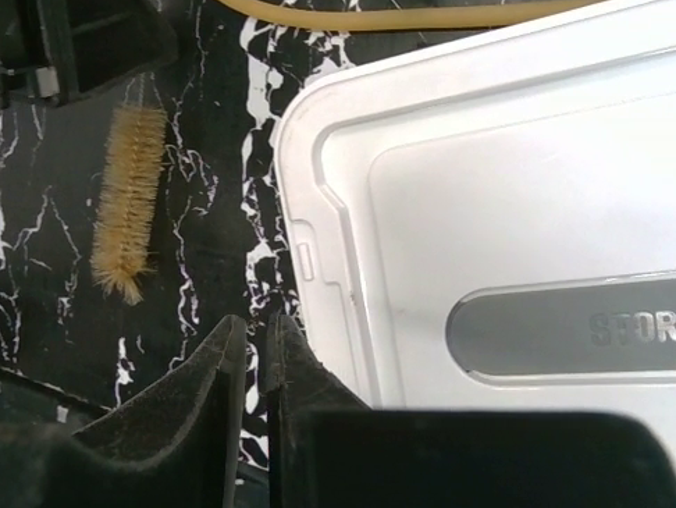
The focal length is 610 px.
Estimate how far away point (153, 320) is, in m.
0.31
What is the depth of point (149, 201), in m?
0.29
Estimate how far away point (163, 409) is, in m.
0.09
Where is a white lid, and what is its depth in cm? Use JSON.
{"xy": [576, 183], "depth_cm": 20.4}
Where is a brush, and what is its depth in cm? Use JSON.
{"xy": [138, 123], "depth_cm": 28.0}
